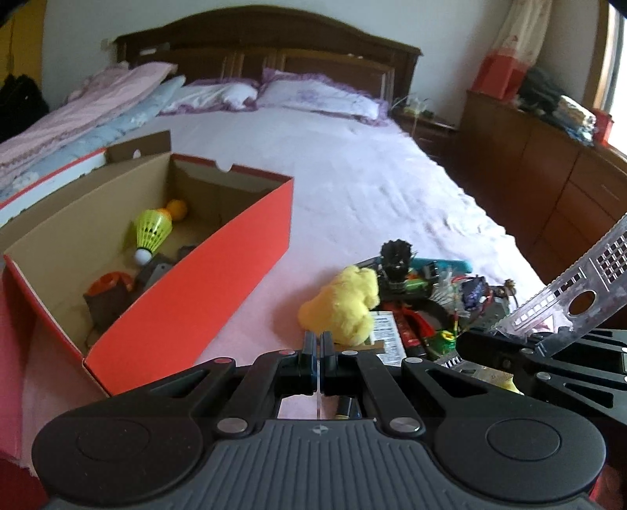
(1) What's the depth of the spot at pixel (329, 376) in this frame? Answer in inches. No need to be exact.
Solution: ~4 in
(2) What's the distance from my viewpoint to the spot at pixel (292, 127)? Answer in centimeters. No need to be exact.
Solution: ~107 cm
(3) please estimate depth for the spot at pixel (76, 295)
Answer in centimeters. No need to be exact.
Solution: ~31 cm
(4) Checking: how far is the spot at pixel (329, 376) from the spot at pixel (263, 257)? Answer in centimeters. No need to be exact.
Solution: ~29 cm
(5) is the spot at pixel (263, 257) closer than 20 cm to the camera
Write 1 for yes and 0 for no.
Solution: 0
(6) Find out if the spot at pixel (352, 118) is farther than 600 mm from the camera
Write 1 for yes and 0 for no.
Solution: 1
